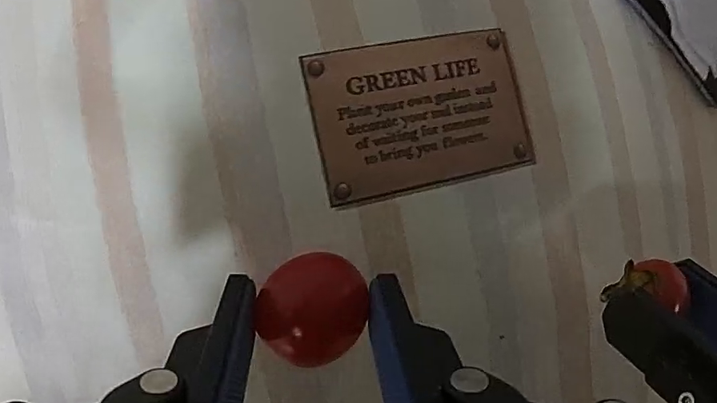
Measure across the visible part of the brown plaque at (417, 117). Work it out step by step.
Actual size ≈ 4.8 cm
Endpoints: (402, 42), (432, 185)
Apparent size = √((432 - 402)² + (185 - 42)²) = 146 px
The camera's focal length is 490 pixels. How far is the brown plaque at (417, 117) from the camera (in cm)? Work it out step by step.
Depth = focal length · actual size / apparent size = 490 · 4.8 / 146 = 16.1 cm
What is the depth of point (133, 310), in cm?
14.3
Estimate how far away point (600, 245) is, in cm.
16.2
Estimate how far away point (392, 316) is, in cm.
10.1
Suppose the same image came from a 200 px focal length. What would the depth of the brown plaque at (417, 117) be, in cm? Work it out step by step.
Depth = focal length · actual size / apparent size = 200 · 4.8 / 146 = 6.6 cm
